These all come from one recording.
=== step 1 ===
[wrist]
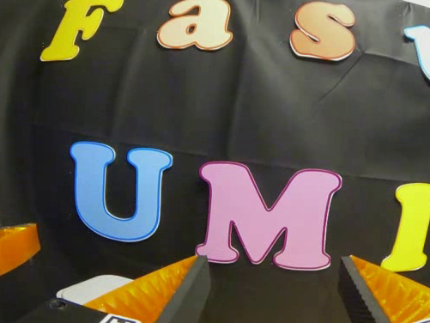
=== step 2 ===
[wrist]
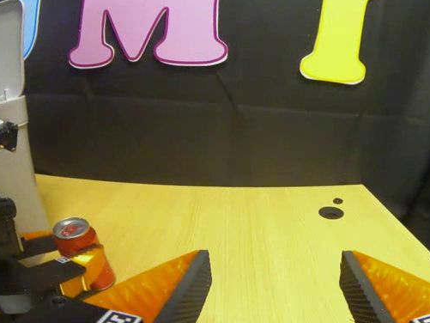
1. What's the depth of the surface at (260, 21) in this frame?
46.3 centimetres
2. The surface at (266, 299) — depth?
33.6 centimetres
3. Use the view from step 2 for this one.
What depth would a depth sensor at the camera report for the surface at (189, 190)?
66.2 centimetres
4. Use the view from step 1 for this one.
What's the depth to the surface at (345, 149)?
62.8 centimetres
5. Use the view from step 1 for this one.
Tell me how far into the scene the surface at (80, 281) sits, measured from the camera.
78.6 centimetres
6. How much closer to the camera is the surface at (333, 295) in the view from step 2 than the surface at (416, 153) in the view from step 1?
26.8 centimetres
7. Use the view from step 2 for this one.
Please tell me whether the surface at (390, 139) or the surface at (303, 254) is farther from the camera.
The surface at (390, 139)
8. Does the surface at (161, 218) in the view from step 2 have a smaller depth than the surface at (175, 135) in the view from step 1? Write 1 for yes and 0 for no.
1
